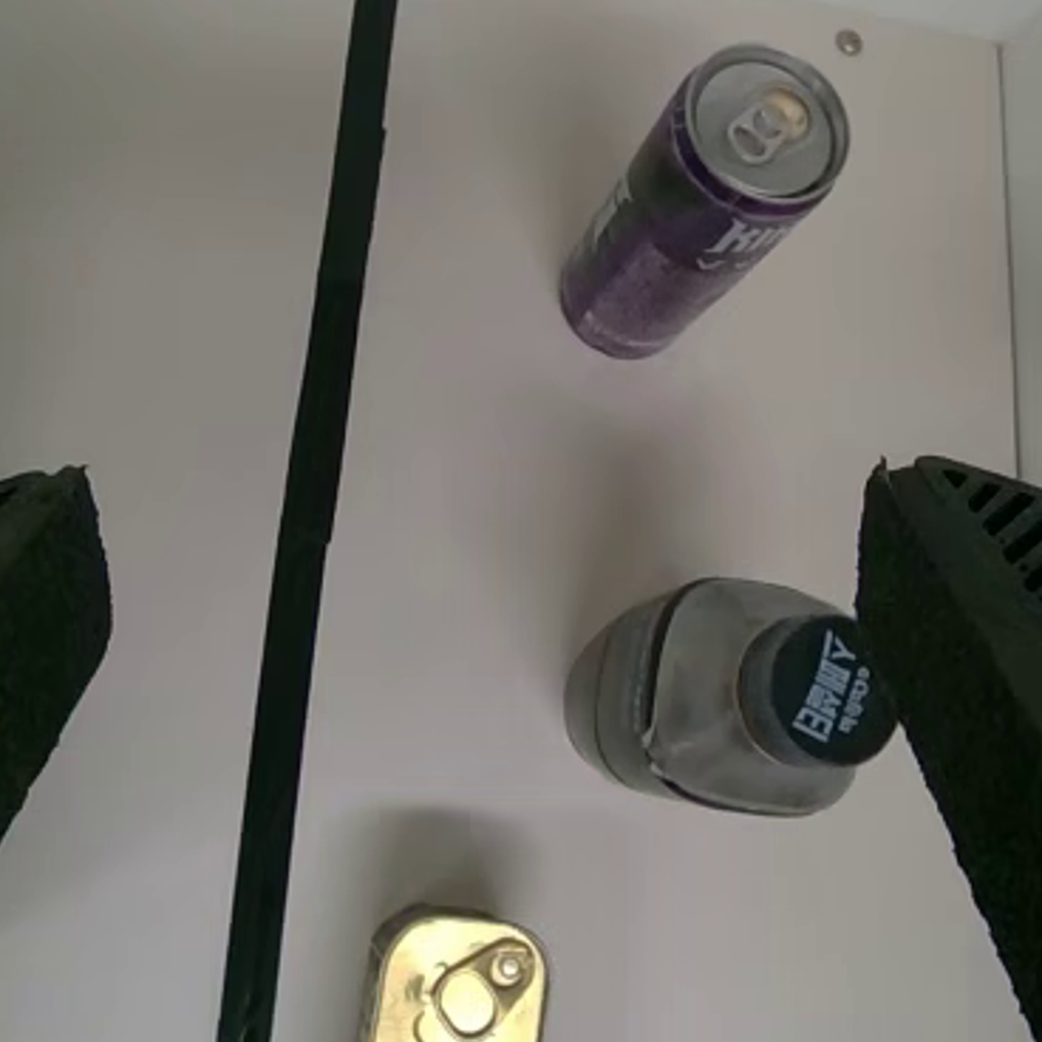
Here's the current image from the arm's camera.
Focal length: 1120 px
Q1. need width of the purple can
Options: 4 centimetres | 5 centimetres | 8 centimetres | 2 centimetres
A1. 5 centimetres

